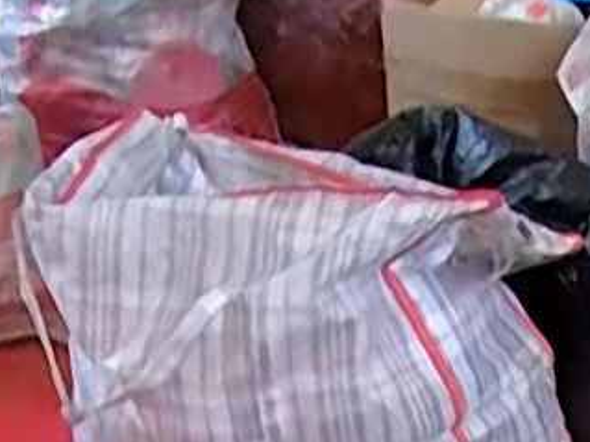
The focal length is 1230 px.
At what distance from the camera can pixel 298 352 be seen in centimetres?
93.7

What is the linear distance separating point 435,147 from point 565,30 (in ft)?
0.887

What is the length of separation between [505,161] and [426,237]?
1.827ft

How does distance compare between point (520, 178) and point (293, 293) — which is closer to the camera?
point (293, 293)

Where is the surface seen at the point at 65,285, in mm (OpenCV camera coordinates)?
(-187, 53, 1028)

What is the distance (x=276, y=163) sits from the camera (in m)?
1.294

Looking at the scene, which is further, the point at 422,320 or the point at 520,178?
the point at 520,178

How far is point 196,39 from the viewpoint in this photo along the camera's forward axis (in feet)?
6.343

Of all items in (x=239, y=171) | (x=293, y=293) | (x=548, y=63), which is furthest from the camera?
(x=548, y=63)

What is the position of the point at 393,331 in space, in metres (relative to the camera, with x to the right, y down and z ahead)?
(0.078, 0.088, 0.975)

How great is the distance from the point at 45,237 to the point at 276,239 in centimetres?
18.8

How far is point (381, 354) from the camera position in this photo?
0.967 meters

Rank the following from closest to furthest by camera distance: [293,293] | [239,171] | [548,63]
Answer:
[293,293], [239,171], [548,63]

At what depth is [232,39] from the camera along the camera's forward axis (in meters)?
2.026

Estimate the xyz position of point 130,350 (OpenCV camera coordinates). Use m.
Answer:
(-0.131, 0.104, 1.000)

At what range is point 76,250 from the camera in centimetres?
99.7

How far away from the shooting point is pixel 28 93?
6.333 ft

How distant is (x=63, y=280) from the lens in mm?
1025

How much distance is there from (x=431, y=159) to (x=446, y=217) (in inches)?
23.60

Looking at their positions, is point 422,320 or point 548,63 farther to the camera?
point 548,63

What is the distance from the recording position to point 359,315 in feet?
3.122

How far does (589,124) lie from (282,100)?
3.381 ft

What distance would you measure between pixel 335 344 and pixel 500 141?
64.7 centimetres
